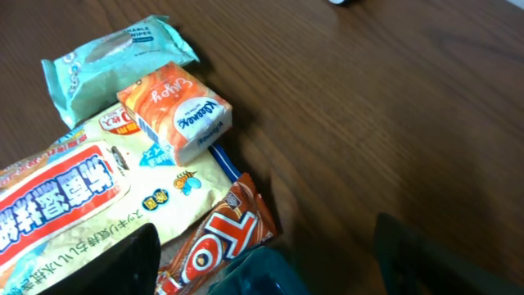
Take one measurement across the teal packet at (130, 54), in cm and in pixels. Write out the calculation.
True size ≈ 12.0 cm
Edges: (52, 97), (175, 30)
Size in pixels = √((175 − 52)² + (97 − 30)²) = 140 px
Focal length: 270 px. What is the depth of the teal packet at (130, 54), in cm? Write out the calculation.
Distance = focal length × true size ÷ size in pixels = 270 × 12.0 ÷ 140 = 23.1 cm
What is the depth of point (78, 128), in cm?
21.1
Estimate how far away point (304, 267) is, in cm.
19.5
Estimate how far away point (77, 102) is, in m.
0.210
